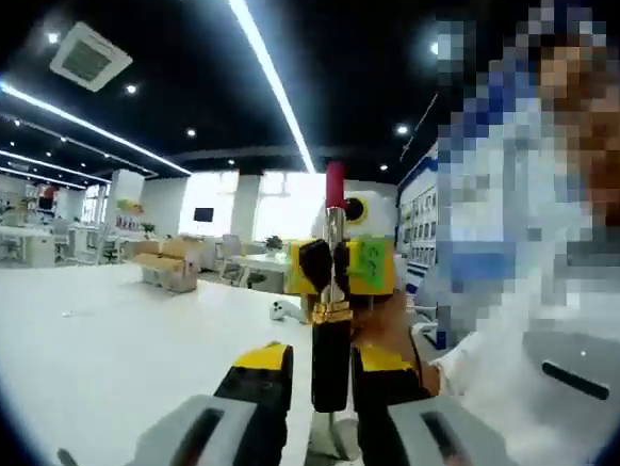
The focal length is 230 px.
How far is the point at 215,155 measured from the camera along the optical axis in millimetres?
4585

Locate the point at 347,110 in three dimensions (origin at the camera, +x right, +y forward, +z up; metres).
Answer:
(0.552, 3.027, 1.866)

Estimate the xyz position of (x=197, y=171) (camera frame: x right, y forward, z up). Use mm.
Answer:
(-3158, 5582, 1731)

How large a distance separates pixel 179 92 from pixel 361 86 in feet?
8.700

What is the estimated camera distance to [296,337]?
0.519m

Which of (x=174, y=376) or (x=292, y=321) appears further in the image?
(x=292, y=321)

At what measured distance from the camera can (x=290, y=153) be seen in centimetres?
441.5

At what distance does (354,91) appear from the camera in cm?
257.4

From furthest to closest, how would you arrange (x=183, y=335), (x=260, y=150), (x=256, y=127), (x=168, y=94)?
1. (x=260, y=150)
2. (x=256, y=127)
3. (x=168, y=94)
4. (x=183, y=335)

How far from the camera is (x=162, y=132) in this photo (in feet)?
11.645

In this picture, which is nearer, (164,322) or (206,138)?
(164,322)

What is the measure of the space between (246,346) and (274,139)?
4.292 m

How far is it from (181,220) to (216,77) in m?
4.147

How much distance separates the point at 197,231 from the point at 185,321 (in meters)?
5.431

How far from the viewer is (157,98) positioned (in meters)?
2.480

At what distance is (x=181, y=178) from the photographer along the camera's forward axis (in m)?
5.591

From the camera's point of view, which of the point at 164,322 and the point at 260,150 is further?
the point at 260,150

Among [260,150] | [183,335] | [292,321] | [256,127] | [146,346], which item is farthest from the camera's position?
[260,150]

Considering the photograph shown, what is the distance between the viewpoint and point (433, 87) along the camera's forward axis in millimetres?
2114

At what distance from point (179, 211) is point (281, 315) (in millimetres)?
5964

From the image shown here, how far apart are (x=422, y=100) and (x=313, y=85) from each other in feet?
4.933

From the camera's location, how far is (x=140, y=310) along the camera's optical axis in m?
0.469

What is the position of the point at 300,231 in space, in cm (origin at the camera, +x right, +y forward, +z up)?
(-20.4, 507.1, 2.3)
